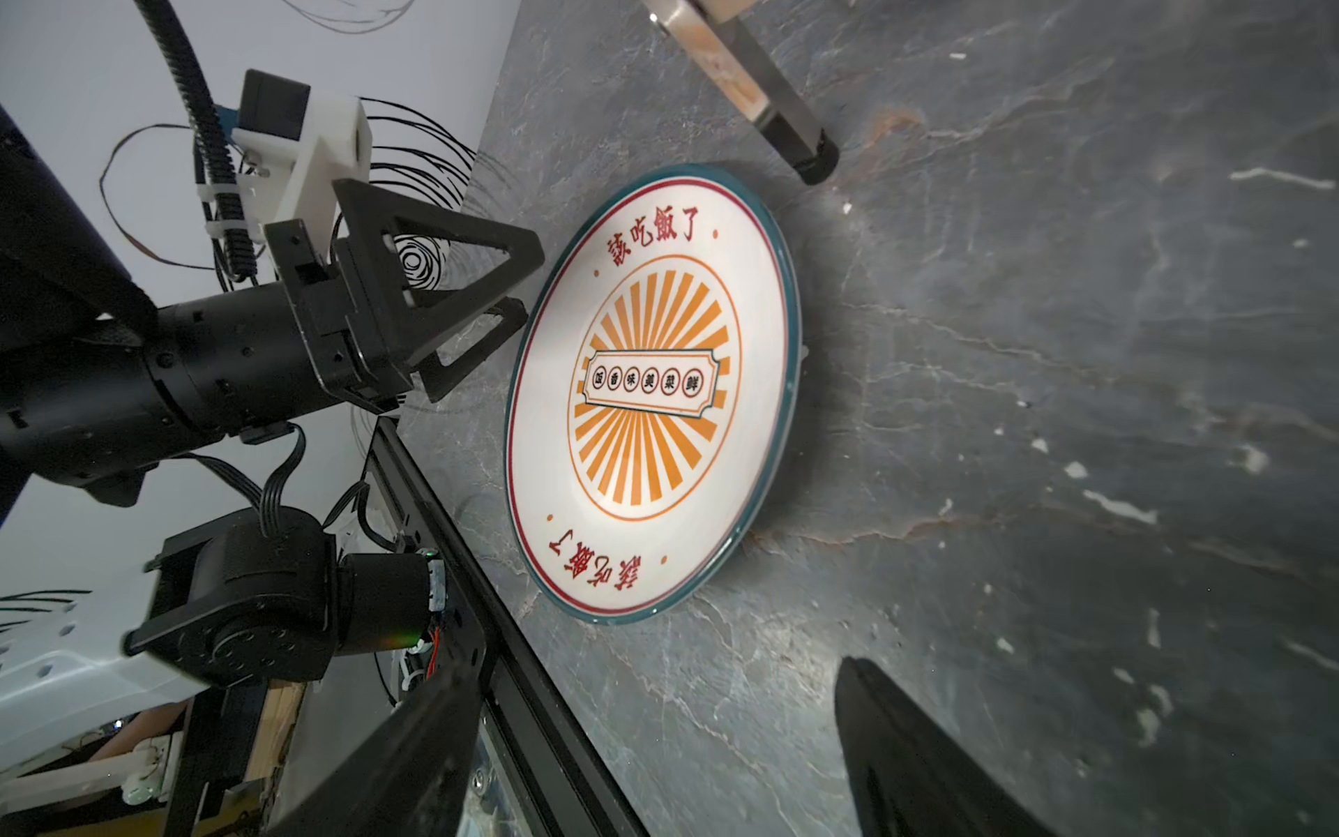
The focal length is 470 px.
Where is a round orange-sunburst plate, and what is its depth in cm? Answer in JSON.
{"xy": [657, 361], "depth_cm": 22.7}
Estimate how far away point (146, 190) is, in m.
0.426
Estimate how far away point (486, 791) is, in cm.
26.4
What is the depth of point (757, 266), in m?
0.181
